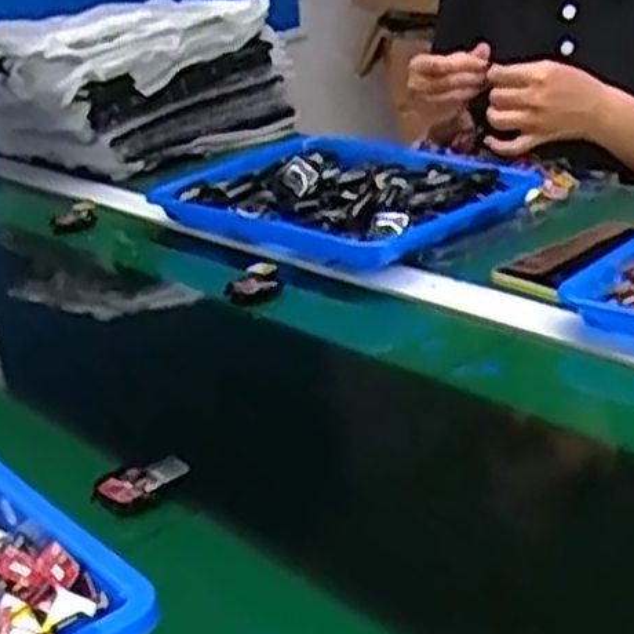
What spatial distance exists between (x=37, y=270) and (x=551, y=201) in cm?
65.8

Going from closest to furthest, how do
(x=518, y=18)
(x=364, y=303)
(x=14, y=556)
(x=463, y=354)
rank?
(x=14, y=556) → (x=463, y=354) → (x=364, y=303) → (x=518, y=18)

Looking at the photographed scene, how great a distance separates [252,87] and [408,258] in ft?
1.623

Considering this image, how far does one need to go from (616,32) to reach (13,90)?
0.662 metres

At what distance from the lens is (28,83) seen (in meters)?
1.165

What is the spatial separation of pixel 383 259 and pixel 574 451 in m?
0.494

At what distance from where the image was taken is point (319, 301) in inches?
33.64

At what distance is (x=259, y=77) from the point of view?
1265 millimetres

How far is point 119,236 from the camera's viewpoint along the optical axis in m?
1.176

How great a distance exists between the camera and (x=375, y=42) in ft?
7.685

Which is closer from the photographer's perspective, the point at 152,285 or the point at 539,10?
the point at 539,10

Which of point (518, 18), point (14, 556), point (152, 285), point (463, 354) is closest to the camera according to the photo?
point (14, 556)

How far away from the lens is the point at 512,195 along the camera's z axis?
0.935m

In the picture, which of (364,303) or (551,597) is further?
(551,597)

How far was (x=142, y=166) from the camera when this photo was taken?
118.4cm

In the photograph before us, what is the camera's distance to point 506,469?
4.080 feet

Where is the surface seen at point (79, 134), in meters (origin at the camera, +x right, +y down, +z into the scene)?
(-0.263, -0.202, 1.145)

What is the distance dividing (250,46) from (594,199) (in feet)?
1.567

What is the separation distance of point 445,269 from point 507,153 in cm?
20.9

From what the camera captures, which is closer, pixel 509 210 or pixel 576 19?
pixel 509 210

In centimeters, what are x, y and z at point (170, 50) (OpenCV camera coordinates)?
(-16.4, -29.6, 115.9)

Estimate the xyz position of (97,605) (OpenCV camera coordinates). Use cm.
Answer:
(-9.2, 12.1, 42.6)

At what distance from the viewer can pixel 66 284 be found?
125.7 cm
